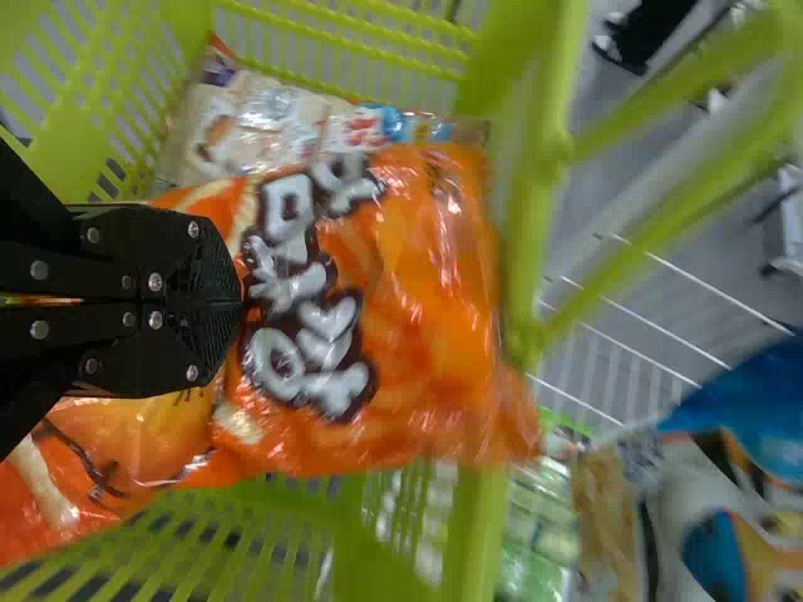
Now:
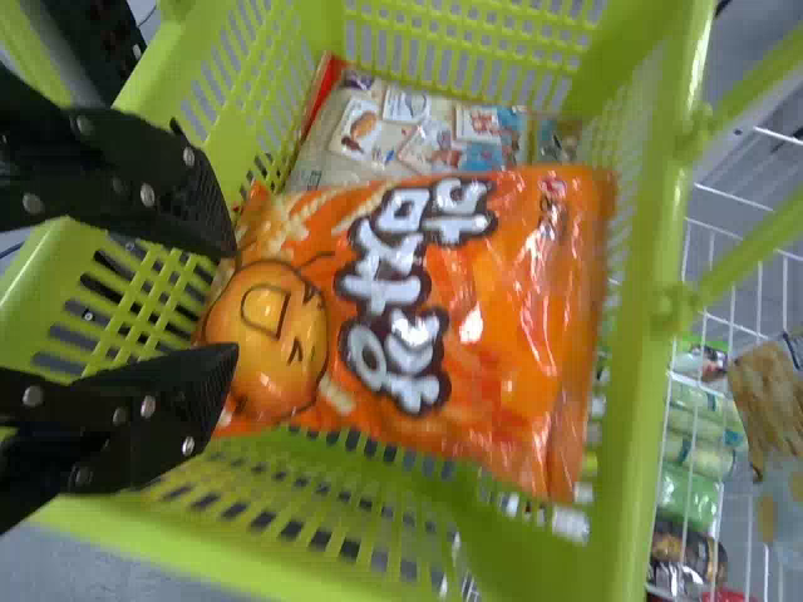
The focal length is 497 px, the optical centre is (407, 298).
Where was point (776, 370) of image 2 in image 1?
[609, 477]
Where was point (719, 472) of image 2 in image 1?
[566, 558]
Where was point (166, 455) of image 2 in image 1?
on the gripper
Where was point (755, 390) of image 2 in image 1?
[590, 494]
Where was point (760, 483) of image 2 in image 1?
[585, 593]
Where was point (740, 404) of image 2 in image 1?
[578, 504]
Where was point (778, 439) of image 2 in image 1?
[603, 550]
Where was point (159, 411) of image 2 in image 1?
on the gripper
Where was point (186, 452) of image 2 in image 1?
on the gripper
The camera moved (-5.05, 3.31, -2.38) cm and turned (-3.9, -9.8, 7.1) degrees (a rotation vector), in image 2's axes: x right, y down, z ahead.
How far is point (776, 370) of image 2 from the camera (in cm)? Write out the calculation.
Same point in image 1: (609, 477)
Lens distortion: small
With the camera's turn undone = (609, 477) rotated by (3.9, 9.8, -7.1) degrees = (732, 421)
Shift in y = 421 - 370 = 51 px
Pixels from centre = 421 - 298 = 123 px
Depth = (focal length * move down - pixels from centre * move ahead) / shift = (497 * 3.31 - 123 * (-2.38)) / 51 = (1645.07 - (-292.74)) / 51 = 1937.81 / 51 = 38.0 cm
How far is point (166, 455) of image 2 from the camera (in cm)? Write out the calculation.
Same point in image 1: it moves with the camera, so can't triangulate
Depth by eye ≈ 13.9 cm
